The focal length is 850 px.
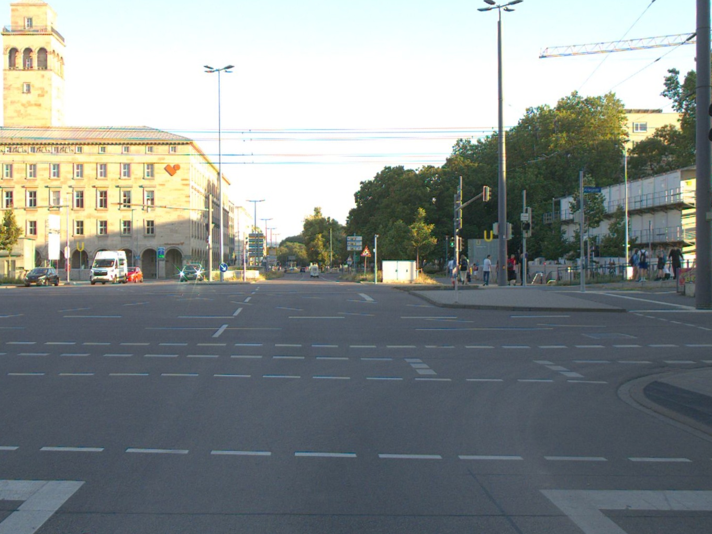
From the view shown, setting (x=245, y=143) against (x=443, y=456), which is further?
(x=245, y=143)

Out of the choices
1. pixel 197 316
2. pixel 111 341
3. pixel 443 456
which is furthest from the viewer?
pixel 197 316

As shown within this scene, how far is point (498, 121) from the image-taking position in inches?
1811

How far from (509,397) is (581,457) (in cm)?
311

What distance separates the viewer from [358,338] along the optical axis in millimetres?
17298

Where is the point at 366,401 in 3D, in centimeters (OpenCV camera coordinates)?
(12, 150, 992)

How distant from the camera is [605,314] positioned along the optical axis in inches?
921

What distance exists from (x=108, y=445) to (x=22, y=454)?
0.75 metres

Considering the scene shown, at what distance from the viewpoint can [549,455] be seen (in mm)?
7330

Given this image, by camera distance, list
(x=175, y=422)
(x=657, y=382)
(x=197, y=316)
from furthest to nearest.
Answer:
(x=197, y=316)
(x=657, y=382)
(x=175, y=422)

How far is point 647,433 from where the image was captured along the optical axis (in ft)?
27.5

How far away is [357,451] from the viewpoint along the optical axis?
24.1ft

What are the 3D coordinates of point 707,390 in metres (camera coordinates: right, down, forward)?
(4.50, 1.51, 11.10)

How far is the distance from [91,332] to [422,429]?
12.0 metres

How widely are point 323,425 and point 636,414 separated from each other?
3.57 meters

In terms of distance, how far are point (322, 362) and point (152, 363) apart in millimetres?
2696

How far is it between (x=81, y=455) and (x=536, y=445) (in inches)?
158

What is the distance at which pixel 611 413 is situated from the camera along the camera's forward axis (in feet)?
31.0

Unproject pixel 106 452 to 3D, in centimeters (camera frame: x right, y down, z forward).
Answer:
(-208, 147, 699)

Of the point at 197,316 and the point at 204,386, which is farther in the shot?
the point at 197,316

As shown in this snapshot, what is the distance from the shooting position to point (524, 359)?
1424cm

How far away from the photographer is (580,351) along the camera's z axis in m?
15.3
